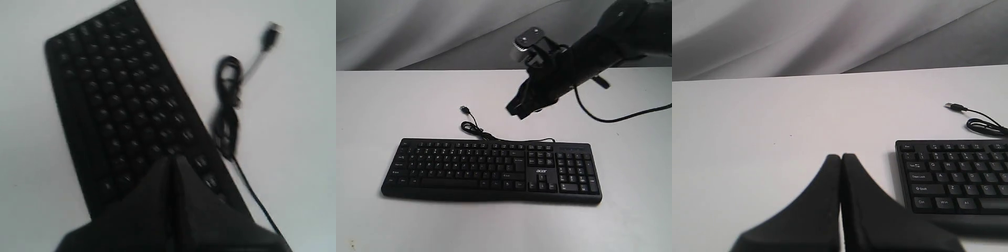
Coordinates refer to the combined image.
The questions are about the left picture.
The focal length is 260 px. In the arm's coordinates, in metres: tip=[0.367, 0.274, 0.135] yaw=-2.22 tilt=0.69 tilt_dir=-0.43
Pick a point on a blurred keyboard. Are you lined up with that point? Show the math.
Blurred keyboard: pixel (121, 100)
Spot straight below the gripper: (191, 194)
Offset right in the image: about -0.076 m
Offset up in the image: about 0.100 m
Image right, in the arm's axes = (cos(yaw), sin(yaw)) = (cos(-2.22), sin(-2.22)) = (-0.605, -0.797)
Image up, in the arm's axes = (-sin(yaw), cos(yaw)) = (0.797, -0.605)
Move = offset right * image right + offset up * image up = -0.076 * (-0.605, -0.797) + 0.100 * (0.797, -0.605) = (0.126, 0.000) m
Goal = tip + move = (0.367, 0.274) + (0.126, 0.000) = (0.493, 0.274) m
Distance to move = sqrt(0.126^2 + 0.000^2) = 0.126 m
Lined up (within 0.02 m)? 0.126 >= 0.02, so no
